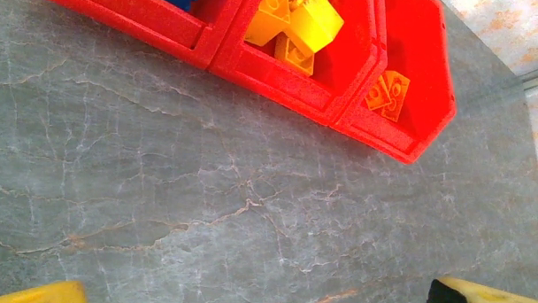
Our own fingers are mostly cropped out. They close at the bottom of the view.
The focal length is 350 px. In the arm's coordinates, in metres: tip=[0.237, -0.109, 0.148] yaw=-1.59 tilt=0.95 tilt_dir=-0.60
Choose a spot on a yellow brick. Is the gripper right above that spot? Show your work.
Yellow brick: pixel (317, 23)
Going straight down, the gripper lands at: (113, 286)
Gap right in the picture: about 0.121 m
Gap up in the picture: about 0.197 m
Picture right, in the arm's axes = (cos(yaw), sin(yaw)) = (cos(-1.59), sin(-1.59)) = (-0.019, -1.000)
Picture up, in the arm's axes = (-sin(yaw), cos(yaw)) = (1.000, -0.019)
Move = gap right * picture right + gap up * picture up = 0.121 * (-0.019, -1.000) + 0.197 * (1.000, -0.019) = (0.195, -0.125) m
Goal = tip + move = (0.237, -0.109) + (0.195, -0.125) = (0.432, -0.234) m
Length of the move = sqrt(0.195^2 + (-0.125)^2) = 0.232 m
Lined up (within 0.02 m)? 0.232 >= 0.02, so no
